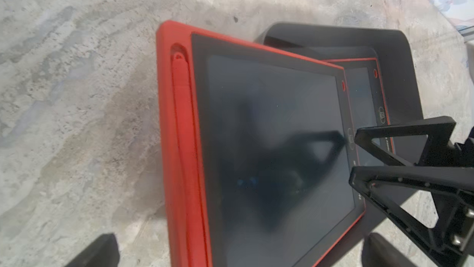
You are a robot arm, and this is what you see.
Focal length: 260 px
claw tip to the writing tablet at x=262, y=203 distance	4.0cm
